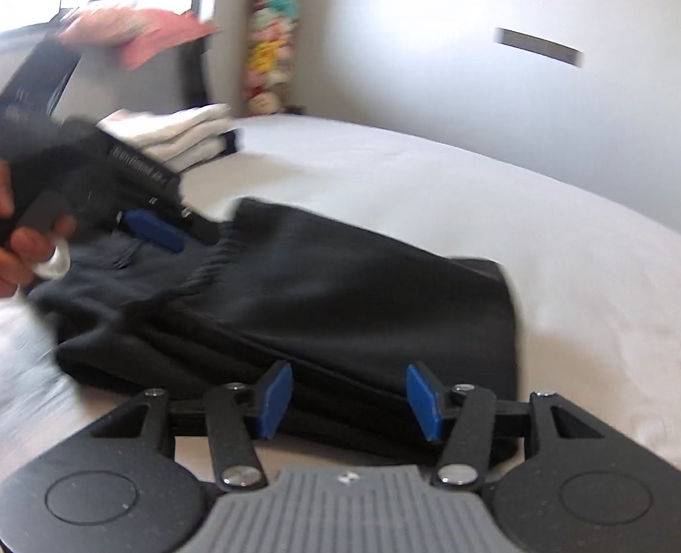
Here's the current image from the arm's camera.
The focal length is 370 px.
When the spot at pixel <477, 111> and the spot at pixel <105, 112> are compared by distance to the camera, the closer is the spot at pixel <105, 112>.
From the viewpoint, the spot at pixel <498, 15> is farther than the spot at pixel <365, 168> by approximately 2.3ft.
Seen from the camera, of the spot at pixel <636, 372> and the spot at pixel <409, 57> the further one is the spot at pixel <409, 57>.
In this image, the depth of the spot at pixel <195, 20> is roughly 4.2ft.
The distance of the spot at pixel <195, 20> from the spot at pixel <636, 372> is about 6.2ft.
